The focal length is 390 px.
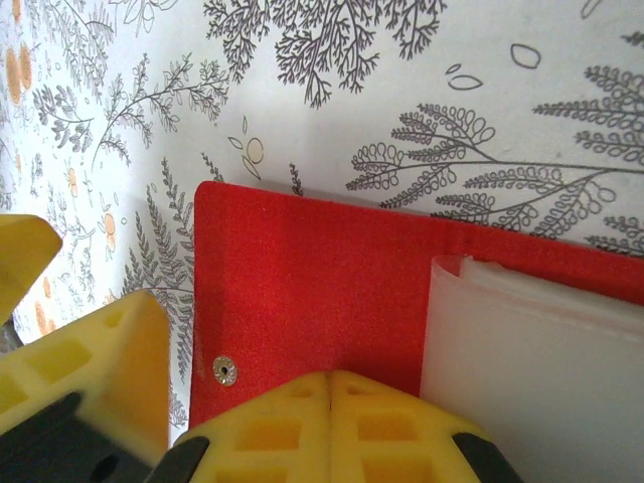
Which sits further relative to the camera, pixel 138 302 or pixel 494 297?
pixel 138 302

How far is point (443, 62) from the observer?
2.84 inches

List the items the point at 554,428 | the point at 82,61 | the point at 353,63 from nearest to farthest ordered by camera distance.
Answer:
1. the point at 554,428
2. the point at 353,63
3. the point at 82,61

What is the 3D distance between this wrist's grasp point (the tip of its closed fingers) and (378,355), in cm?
1.6

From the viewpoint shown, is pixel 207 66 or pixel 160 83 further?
pixel 160 83

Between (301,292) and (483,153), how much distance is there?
2.15 inches

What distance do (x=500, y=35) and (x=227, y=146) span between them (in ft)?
0.27

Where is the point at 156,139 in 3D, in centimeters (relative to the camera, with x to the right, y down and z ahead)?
(-6.6, -4.0, 15.2)

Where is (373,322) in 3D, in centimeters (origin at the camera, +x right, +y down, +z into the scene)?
(1.1, 1.8, 8.7)

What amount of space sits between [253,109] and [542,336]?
9.0 cm

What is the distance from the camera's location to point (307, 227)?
96mm

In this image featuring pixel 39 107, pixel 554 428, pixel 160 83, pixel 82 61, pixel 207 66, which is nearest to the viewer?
pixel 554 428

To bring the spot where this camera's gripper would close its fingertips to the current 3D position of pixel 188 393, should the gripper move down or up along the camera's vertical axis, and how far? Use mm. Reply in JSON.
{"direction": "down", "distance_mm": 28}

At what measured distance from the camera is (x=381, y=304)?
85mm

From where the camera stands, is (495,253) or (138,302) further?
(138,302)

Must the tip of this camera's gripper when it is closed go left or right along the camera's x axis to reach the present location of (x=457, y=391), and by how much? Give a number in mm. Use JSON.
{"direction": "right", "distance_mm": 24}

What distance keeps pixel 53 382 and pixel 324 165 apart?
73mm

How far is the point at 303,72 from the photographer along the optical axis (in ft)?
0.32

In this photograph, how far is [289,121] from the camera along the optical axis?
0.10m

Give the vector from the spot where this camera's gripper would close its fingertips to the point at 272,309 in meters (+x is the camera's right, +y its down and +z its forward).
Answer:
(-0.016, -0.017, 0.016)

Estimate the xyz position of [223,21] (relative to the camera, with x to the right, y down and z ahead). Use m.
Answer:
(-0.030, -0.064, 0.114)

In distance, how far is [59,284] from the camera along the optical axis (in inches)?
11.26

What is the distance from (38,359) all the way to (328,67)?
90 mm

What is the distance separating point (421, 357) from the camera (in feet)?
0.27

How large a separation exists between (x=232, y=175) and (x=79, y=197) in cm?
15.4

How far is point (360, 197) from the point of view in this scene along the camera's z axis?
0.293 feet

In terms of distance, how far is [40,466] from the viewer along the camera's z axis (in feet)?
0.23
